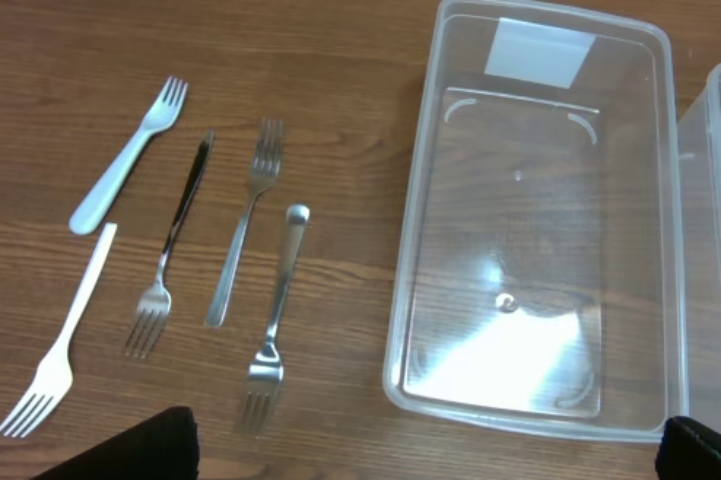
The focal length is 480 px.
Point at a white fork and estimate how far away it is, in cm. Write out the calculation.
Location: (161, 115)
Opposite edges: (78, 232), (183, 83)
Apparent size = √((183 - 78)² + (232 - 83)²) = 182 px
Actual size ≈ 16.1 cm
Depth = focal length · actual size / apparent size = 480 · 16.1 / 182 = 42.5 cm
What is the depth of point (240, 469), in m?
0.338
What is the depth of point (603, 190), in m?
0.436
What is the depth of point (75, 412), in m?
0.341
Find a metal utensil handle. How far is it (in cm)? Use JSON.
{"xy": [298, 213], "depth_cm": 40.4}
